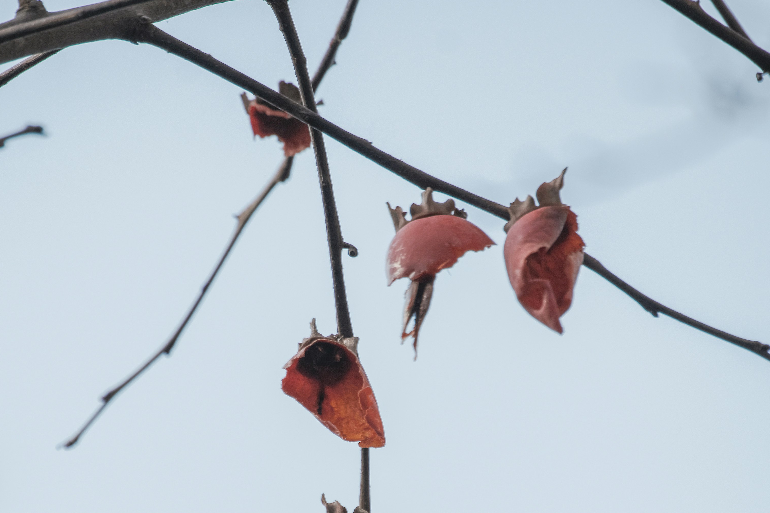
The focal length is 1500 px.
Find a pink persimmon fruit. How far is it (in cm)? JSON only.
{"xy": [427, 252], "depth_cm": 64.4}
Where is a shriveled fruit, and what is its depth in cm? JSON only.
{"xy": [543, 253], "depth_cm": 60.9}
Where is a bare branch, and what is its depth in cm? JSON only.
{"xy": [241, 216], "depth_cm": 77.0}
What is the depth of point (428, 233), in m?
0.65
